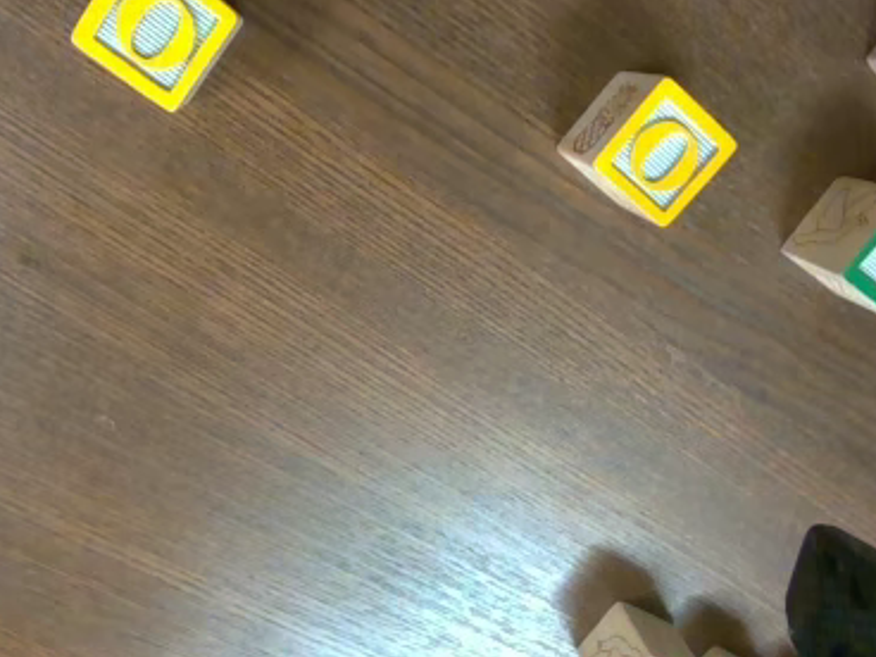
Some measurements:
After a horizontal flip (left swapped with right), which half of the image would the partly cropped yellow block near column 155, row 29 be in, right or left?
right

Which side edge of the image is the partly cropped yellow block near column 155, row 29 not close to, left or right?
right

